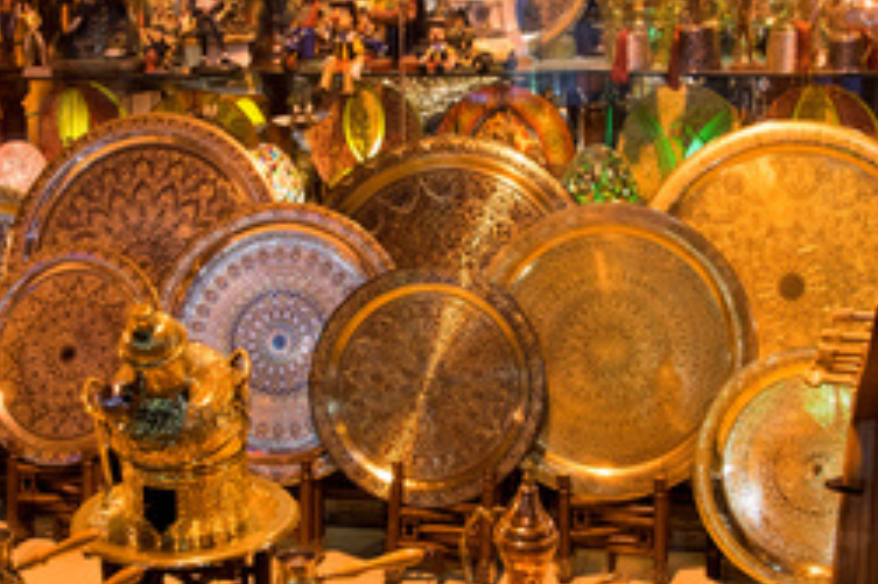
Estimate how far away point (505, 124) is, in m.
4.402
